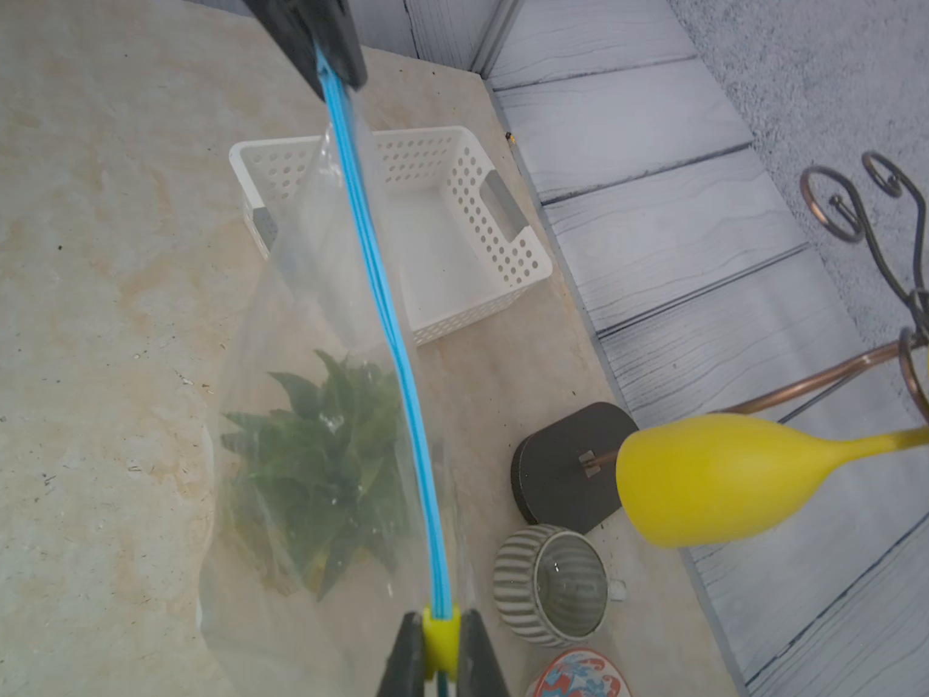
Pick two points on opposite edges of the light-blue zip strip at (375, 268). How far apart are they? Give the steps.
Real size ≈ 12.6 cm
Edge pixels: (334, 74), (449, 618)
Size in the image = √((449 - 334)² + (618 - 74)²) = 556 px
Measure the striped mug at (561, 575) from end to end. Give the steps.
Real size ≈ 9.9 cm
Edge pixels: (510, 627), (591, 545)
Size in the image = √((591 - 510)² + (627 - 545)²) = 115 px
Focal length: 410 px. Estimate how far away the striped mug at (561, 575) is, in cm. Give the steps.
Depth = focal length · real size / size in the image = 410 · 9.9 / 115 = 35.3 cm
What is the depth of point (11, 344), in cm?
30.8
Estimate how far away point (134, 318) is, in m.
0.35
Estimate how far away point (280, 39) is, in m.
0.10
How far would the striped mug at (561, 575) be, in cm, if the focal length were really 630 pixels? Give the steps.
Depth = focal length · real size / size in the image = 630 · 9.9 / 115 = 54.2 cm
